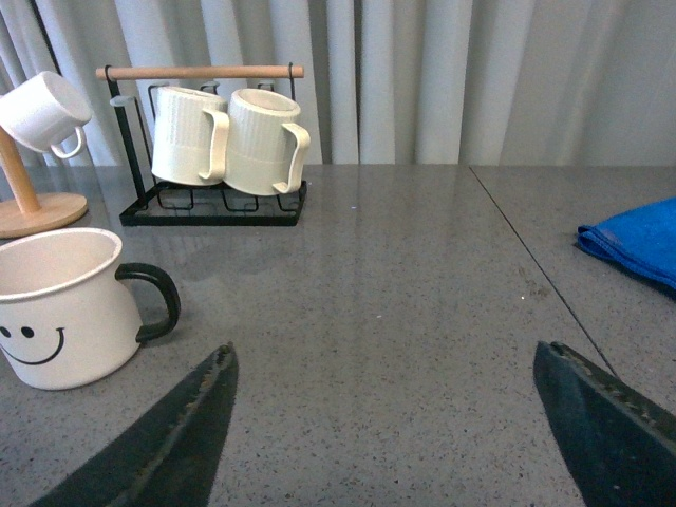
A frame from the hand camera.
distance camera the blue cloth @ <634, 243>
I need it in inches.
16.5

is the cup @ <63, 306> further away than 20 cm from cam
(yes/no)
yes

